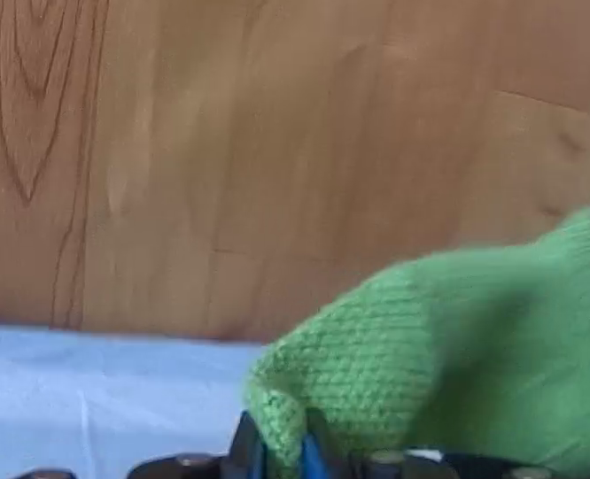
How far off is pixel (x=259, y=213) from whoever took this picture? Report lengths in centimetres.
43.0 cm
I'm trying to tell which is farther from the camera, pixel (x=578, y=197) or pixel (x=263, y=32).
pixel (x=578, y=197)
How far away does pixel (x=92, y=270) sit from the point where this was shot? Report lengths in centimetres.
41.4 cm
